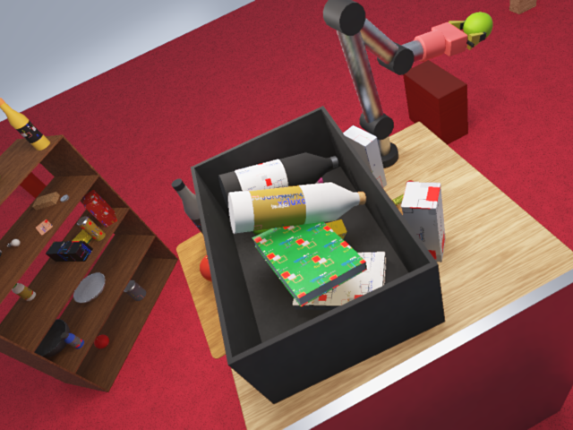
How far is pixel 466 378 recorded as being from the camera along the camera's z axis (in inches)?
30.80

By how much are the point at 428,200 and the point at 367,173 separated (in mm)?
147

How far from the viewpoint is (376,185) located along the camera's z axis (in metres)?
0.86

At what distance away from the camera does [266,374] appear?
2.522ft

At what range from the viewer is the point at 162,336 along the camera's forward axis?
215.3 cm

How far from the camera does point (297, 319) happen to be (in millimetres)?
968

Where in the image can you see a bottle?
[277, 174]

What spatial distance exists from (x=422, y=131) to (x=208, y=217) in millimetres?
708

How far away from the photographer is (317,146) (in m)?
1.19

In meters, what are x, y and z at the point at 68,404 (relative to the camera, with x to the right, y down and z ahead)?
(-1.057, 0.921, 2.081)

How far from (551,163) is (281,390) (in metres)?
1.91

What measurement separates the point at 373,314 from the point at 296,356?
162 mm

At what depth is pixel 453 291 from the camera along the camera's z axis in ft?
2.89

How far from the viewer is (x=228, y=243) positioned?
3.651ft

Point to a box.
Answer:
[426, 215]

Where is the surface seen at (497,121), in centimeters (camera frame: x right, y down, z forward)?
(124.2, -55.2, 233.1)

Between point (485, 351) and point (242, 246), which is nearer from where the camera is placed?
point (485, 351)

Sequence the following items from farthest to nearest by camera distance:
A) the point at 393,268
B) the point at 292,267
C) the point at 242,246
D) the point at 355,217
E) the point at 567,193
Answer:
the point at 567,193 > the point at 242,246 > the point at 355,217 > the point at 393,268 > the point at 292,267

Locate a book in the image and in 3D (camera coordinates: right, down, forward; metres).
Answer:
(309,259), at (0.047, 0.091, 0.844)

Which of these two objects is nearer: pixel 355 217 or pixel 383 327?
pixel 383 327
